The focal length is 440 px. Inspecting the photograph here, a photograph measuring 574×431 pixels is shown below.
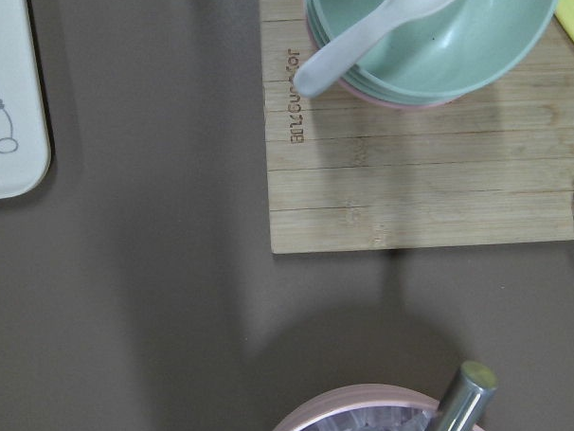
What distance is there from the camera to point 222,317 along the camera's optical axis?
0.354 meters

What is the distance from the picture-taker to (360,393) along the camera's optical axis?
0.938ft

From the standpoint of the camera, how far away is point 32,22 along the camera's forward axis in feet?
1.142

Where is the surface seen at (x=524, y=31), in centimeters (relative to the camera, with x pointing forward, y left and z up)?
(24.1, -13.2, 10.3)

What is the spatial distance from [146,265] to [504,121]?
302 mm

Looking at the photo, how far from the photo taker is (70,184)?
353mm

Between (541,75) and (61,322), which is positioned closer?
(541,75)

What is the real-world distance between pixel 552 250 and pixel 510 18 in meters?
0.189

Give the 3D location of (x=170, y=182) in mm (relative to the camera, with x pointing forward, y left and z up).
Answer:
(350, 92, 26)

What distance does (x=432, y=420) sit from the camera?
0.233 metres

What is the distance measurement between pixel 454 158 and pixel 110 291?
0.291 metres

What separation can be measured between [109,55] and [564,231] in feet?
1.253

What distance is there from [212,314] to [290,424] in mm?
112

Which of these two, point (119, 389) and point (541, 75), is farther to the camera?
point (119, 389)

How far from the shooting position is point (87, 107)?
1.146 feet

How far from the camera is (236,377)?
0.356m

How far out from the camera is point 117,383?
14.12 inches

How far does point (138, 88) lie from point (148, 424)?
0.891ft

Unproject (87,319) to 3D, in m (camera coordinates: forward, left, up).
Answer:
(0.357, 0.161, -0.084)

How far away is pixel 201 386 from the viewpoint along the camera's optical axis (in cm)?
35.7
